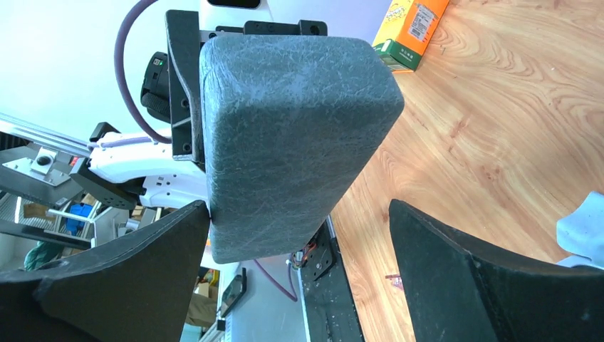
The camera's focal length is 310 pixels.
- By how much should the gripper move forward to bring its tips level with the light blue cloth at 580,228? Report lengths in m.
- 0.046 m.
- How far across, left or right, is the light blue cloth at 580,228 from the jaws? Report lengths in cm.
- 24.6 cm right.
